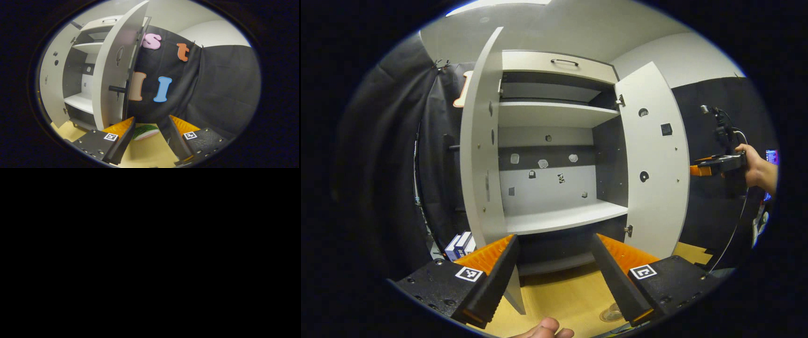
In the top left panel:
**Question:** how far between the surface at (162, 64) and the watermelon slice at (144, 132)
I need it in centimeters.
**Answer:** about 74.9 cm

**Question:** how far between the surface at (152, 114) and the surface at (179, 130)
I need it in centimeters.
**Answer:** about 77.6 cm

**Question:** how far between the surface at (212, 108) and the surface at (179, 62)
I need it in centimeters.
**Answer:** about 68.9 cm

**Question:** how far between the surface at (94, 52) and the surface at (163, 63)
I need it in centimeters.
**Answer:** about 65.2 cm

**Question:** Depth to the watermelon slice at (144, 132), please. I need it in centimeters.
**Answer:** about 54.3 cm

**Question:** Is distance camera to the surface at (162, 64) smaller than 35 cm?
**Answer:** no

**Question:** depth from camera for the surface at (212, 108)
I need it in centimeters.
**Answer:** about 54.9 cm

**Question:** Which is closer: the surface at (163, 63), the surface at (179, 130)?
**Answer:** the surface at (179, 130)

